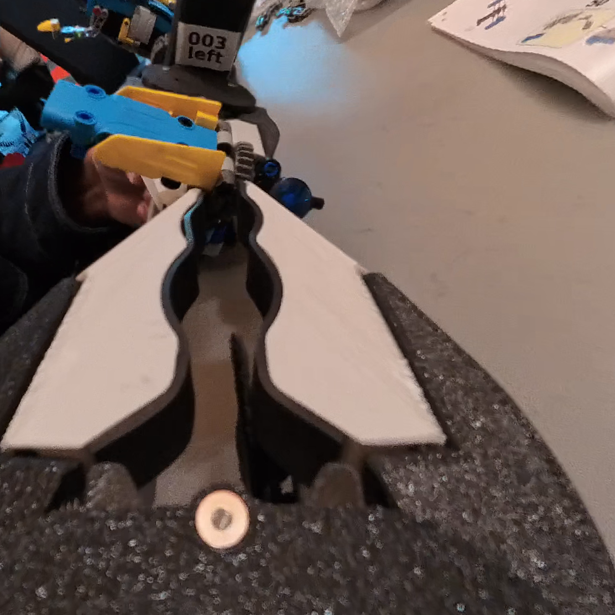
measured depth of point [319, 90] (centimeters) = 36.8
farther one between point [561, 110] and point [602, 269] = point [561, 110]
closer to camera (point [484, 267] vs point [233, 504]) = point [233, 504]
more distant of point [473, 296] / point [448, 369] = point [473, 296]
